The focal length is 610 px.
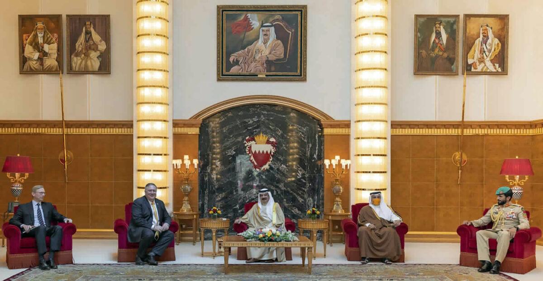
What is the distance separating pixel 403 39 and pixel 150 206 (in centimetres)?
627

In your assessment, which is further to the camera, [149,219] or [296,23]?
[296,23]

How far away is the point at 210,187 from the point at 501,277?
5956 millimetres

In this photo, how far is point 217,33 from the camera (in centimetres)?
1253

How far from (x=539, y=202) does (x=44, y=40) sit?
34.7ft

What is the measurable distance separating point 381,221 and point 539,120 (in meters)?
4.31

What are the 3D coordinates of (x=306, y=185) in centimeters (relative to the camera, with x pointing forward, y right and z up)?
(1249, 71, -92)

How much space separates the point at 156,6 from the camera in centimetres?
1204

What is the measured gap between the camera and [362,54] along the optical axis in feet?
39.8

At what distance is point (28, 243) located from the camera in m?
9.35

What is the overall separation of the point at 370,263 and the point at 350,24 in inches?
200

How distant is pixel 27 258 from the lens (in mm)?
9328

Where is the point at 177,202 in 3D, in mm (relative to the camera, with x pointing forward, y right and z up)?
(12500, -1915, -1260)

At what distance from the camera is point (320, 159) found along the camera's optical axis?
12.5 metres

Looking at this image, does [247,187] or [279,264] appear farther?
[247,187]

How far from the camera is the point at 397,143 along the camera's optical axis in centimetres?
1262

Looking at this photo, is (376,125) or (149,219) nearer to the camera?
(149,219)

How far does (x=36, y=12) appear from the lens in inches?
504

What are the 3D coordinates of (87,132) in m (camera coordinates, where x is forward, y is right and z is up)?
(12.70, -3.82, 0.17)

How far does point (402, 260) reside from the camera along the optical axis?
1011 centimetres

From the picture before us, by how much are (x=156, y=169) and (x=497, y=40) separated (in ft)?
24.3
